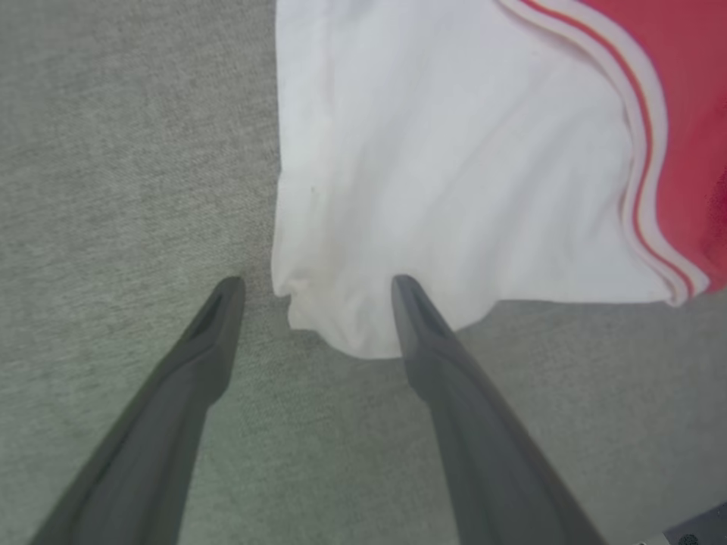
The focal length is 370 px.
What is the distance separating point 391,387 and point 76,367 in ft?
0.32

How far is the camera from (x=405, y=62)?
0.12 meters

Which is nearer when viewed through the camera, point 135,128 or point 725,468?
point 135,128

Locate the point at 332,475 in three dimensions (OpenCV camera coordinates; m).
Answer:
(-0.010, 0.064, 0.118)

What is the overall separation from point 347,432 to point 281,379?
27 mm

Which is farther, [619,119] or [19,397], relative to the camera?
[619,119]

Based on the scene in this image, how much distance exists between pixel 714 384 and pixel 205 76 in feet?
0.67

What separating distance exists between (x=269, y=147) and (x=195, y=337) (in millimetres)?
64

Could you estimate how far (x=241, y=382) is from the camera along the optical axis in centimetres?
11.2

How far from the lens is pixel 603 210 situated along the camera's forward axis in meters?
0.12

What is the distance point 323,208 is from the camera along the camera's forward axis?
0.11m

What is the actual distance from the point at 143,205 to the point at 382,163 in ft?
0.25

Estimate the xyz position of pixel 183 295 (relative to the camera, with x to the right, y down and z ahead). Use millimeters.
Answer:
(-55, 7, 109)

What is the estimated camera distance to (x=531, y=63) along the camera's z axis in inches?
4.84

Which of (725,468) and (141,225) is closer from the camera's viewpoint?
(141,225)

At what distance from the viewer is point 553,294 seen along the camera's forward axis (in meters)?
0.13

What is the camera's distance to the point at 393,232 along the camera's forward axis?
0.381 ft

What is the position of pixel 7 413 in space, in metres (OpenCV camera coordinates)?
(-0.110, 0.044, 0.102)

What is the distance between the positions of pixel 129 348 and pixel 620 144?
0.17 metres

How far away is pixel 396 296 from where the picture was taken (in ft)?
0.34

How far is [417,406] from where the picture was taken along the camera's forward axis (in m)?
0.12
